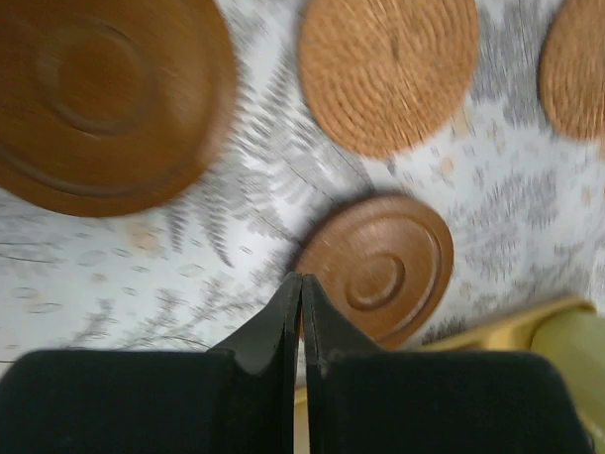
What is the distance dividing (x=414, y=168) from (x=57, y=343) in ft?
0.676

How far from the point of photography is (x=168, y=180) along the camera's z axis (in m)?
0.168

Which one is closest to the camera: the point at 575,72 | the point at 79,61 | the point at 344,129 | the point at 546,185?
the point at 79,61

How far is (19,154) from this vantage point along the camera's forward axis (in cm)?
14.5

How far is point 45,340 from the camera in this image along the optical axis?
0.183 meters

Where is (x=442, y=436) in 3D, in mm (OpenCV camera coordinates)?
(11, 17, 30)

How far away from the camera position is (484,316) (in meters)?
0.291

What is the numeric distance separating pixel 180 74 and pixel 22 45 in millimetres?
53

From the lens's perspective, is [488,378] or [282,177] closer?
[488,378]

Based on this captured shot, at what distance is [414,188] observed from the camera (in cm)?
22.5

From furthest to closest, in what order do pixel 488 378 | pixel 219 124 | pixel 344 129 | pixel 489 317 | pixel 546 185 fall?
pixel 489 317
pixel 546 185
pixel 344 129
pixel 219 124
pixel 488 378

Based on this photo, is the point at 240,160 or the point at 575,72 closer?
the point at 240,160

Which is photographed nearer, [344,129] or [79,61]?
[79,61]

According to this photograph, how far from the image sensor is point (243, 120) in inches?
7.00

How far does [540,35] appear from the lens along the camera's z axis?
0.216 metres

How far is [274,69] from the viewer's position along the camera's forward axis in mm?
174

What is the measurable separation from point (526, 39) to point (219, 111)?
0.586 ft

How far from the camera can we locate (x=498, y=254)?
0.271 m

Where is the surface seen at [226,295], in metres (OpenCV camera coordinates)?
(-0.041, 0.037, 0.208)

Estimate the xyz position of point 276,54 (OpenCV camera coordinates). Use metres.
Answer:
(-0.011, -0.077, 0.172)

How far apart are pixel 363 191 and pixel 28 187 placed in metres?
0.154

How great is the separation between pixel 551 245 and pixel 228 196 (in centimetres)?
24.9

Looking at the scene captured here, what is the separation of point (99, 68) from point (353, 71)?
0.108 m
